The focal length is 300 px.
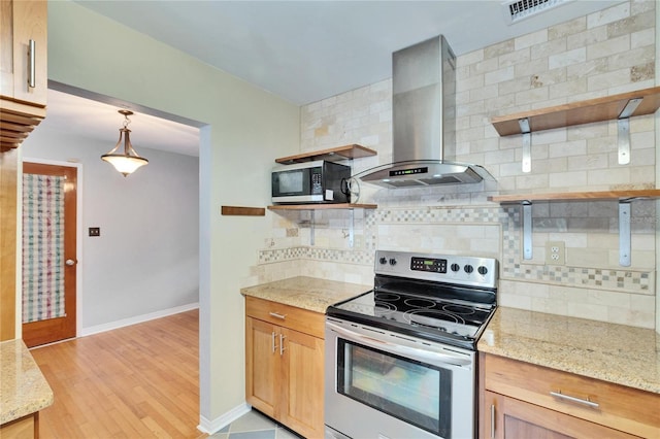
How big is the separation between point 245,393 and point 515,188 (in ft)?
7.49

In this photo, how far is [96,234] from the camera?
12.6 feet

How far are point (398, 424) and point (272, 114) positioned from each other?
7.56 ft

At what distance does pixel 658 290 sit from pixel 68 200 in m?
5.19

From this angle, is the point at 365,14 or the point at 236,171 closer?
the point at 365,14

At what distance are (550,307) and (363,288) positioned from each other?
1134mm

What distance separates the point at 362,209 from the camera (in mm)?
2369

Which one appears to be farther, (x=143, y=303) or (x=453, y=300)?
(x=143, y=303)

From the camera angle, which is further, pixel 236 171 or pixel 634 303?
pixel 236 171

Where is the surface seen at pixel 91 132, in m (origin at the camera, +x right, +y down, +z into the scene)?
(-2.80, -1.02, 3.53)

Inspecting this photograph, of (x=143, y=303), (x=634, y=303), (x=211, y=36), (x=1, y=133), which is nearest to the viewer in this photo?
(x=1, y=133)

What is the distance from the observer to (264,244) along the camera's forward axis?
7.95ft

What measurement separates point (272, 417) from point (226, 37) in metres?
2.45

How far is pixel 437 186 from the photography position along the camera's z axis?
2.00 metres

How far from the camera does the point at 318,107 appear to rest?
2672 mm

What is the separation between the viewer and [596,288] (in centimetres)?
151

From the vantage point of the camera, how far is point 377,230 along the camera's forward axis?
229 cm

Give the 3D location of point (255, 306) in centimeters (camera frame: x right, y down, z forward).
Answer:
(-54, 63, 216)

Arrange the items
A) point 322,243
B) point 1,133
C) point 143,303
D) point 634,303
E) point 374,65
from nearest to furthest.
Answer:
point 1,133 < point 634,303 < point 374,65 < point 322,243 < point 143,303

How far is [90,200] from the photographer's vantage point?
378cm

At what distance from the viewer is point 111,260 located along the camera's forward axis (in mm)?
3959

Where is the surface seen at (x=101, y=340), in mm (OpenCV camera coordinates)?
(-2718, 1442, 3578)

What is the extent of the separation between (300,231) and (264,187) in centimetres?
55
